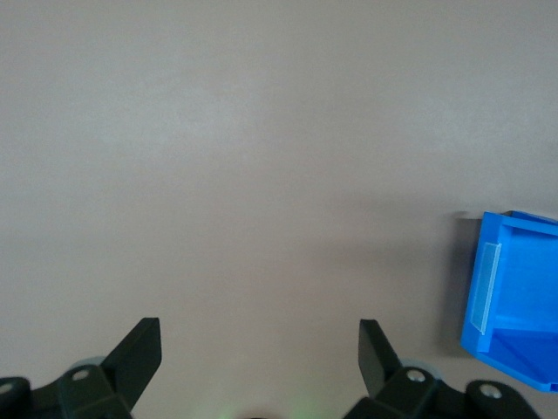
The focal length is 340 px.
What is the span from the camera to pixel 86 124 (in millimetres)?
594

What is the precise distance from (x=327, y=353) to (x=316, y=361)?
0.028 meters

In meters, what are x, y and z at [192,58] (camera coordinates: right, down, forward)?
(-0.151, -0.262, 0.569)

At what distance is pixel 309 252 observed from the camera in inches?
24.19

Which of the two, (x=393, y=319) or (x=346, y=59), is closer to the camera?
(x=346, y=59)

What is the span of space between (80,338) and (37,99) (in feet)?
1.494

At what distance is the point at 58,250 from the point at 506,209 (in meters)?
0.820

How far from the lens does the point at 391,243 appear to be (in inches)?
23.83

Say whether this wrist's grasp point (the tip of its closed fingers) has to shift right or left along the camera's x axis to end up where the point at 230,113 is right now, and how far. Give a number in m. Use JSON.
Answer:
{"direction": "left", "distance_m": 0.077}

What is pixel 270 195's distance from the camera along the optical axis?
1.972 ft

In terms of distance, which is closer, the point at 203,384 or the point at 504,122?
the point at 504,122

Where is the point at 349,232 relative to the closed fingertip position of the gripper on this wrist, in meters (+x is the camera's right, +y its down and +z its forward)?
(0.131, -0.027, 0.441)

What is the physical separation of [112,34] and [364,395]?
802 millimetres

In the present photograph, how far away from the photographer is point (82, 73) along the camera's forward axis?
581 mm

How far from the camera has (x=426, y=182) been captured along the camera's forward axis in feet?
1.919

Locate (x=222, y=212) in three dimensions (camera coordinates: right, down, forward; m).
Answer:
(-0.106, -0.001, 0.609)

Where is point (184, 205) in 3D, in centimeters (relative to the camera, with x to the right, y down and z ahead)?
(-17.6, -1.4, 61.0)

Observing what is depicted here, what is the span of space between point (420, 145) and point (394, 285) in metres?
0.254

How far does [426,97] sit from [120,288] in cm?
65.0

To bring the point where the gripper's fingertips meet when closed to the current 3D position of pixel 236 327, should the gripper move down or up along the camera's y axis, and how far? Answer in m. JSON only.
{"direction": "down", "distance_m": 0.156}

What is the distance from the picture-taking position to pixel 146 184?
607 mm

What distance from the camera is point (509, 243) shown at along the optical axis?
59.1cm

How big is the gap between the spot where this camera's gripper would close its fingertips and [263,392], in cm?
57.8

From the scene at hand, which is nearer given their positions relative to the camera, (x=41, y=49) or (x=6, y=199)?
(x=41, y=49)

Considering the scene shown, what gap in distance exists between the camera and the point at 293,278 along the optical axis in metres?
0.624
